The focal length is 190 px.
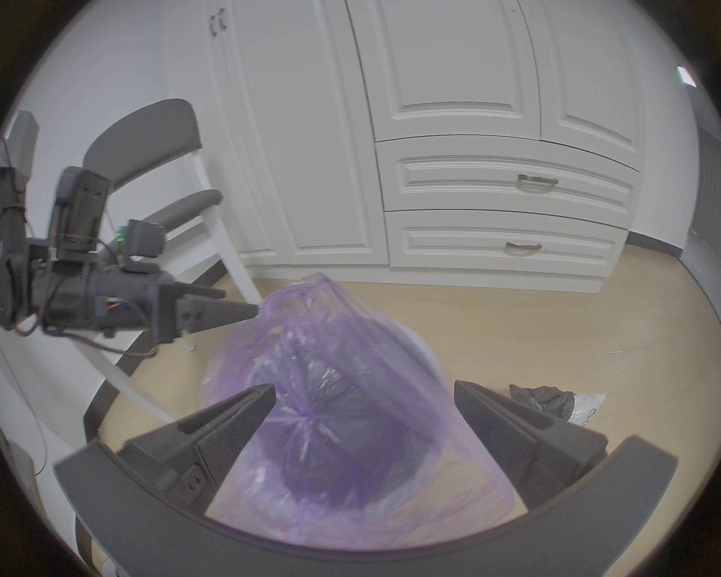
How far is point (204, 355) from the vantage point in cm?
55.9

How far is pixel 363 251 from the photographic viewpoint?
62.6 centimetres

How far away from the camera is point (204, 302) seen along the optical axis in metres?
0.122

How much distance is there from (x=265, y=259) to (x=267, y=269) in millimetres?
57

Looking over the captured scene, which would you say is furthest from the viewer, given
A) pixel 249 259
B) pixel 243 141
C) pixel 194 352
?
pixel 249 259

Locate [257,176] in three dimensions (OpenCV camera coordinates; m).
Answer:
(-0.339, -0.369, 0.542)

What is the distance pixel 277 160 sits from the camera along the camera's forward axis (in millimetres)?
491

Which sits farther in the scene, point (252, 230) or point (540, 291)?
point (252, 230)

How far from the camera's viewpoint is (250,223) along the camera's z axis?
678 millimetres

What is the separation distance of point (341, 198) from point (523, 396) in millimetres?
617

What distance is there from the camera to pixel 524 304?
1.613 ft

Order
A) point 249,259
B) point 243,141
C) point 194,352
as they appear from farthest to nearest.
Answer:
point 249,259, point 194,352, point 243,141

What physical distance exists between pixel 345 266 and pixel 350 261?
0.121ft

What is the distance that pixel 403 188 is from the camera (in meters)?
0.462

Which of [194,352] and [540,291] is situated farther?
[194,352]

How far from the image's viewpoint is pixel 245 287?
0.314 metres

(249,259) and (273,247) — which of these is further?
(249,259)

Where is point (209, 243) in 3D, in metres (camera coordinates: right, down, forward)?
(-0.234, -0.070, 0.251)

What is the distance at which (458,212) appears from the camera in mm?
457

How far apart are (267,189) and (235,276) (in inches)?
16.49

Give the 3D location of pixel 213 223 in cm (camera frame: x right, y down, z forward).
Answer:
(-22.2, -9.8, 24.2)

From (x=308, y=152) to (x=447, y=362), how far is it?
65.1 cm

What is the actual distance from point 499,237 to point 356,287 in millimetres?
489
